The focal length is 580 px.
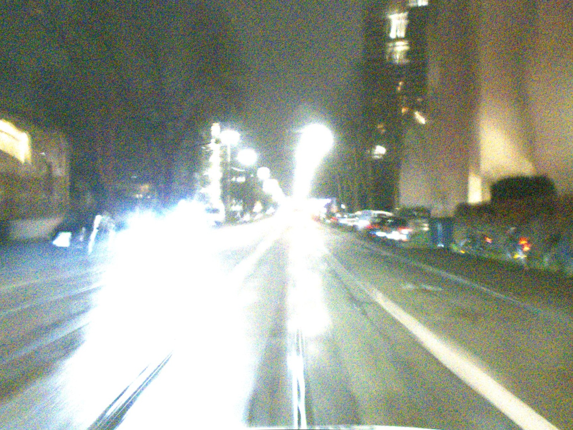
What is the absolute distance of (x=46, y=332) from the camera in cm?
738

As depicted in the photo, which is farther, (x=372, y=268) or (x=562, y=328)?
(x=372, y=268)

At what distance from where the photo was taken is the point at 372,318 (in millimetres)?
8730

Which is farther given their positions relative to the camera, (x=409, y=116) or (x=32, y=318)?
(x=409, y=116)

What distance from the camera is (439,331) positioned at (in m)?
7.56

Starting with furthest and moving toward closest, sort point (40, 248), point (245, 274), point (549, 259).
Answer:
1. point (40, 248)
2. point (549, 259)
3. point (245, 274)

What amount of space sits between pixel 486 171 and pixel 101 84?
25.0m

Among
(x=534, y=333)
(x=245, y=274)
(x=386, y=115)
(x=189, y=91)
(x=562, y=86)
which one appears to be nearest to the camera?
(x=534, y=333)

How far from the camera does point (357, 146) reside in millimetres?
38253

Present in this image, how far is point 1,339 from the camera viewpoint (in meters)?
6.96

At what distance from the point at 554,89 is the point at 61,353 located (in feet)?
100

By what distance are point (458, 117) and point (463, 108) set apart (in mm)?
917

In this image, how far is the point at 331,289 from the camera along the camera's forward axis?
39.3 feet

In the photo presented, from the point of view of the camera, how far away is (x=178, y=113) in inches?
1510

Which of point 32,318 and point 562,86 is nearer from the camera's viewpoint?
point 32,318

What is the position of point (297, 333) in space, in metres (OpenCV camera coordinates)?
(0.14, 1.44, 7.39)

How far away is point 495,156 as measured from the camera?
38724 mm

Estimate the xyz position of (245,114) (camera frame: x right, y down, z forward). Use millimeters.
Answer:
(-3225, -7515, 45255)

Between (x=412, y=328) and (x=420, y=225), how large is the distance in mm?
22290

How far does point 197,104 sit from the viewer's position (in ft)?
129

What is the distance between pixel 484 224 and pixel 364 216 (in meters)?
23.0

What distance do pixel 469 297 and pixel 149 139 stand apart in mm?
33369

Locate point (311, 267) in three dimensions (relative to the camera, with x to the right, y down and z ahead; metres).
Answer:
(0.68, 1.38, 15.84)
